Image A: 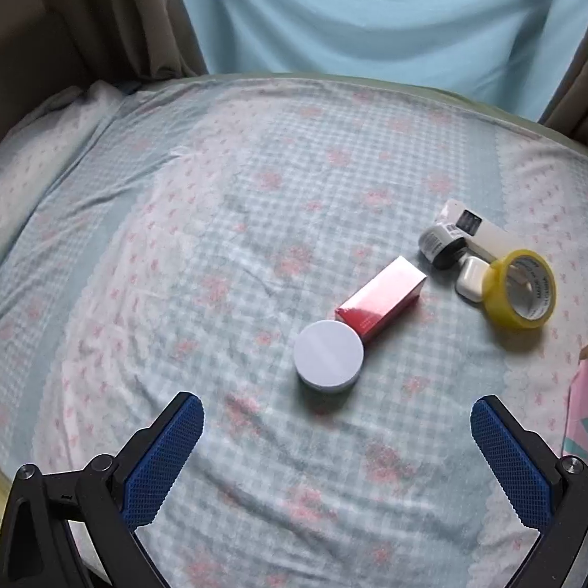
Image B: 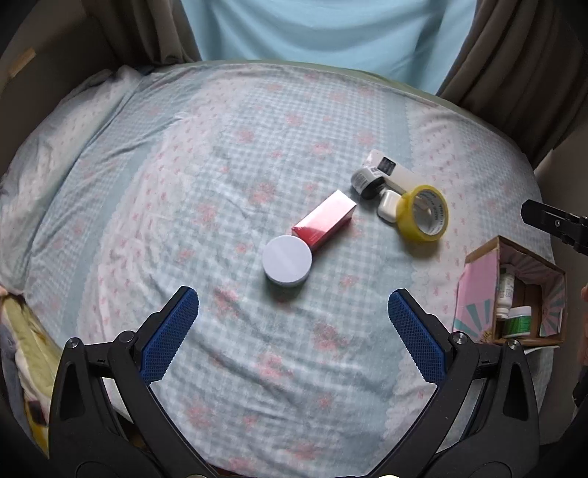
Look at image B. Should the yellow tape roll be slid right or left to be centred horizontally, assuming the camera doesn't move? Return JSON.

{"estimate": "left"}

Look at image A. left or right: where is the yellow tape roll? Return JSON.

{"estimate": "right"}

